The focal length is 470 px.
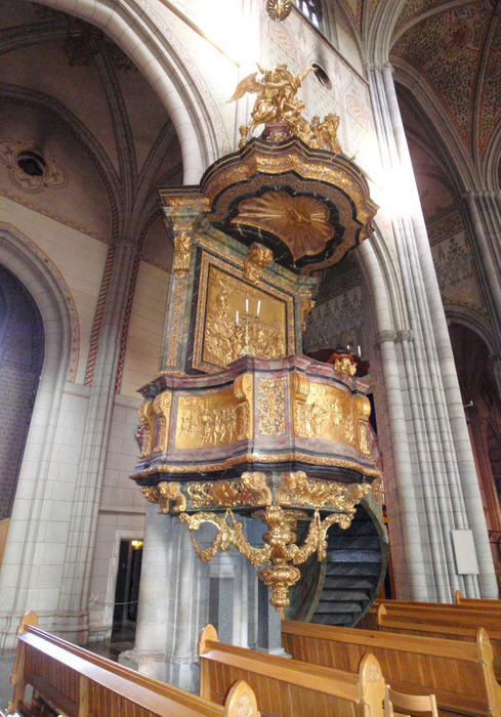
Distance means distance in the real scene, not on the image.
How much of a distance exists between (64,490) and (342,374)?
630cm

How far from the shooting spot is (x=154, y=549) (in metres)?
4.43

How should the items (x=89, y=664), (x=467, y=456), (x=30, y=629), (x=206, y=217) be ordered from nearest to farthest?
(x=89, y=664) → (x=30, y=629) → (x=206, y=217) → (x=467, y=456)

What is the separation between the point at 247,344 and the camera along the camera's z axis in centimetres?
503

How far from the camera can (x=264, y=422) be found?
12.0ft

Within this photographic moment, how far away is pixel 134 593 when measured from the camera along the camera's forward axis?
8.90 m

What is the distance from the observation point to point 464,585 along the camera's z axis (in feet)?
22.3

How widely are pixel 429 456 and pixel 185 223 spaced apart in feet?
17.7

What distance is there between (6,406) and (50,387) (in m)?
2.55

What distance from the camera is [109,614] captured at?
26.9 ft

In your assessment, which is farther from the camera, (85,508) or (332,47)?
(332,47)

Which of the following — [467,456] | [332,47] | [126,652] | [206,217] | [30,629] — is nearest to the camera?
[30,629]

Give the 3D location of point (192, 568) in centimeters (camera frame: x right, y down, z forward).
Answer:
(-55, 198, 441)

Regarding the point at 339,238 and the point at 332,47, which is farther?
the point at 332,47

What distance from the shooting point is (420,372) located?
8.25m

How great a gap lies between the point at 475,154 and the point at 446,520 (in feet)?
39.3

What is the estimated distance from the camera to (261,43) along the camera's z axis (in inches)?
320

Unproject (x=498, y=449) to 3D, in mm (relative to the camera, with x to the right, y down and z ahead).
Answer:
(10774, 3940, 20328)

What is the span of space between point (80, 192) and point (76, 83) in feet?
7.32

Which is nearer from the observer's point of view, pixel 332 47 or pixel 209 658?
pixel 209 658

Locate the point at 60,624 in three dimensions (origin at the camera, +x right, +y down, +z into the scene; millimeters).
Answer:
(-3017, 4231, 7445)

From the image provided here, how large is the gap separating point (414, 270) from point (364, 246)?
3.67ft

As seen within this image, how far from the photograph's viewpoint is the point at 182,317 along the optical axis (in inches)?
198
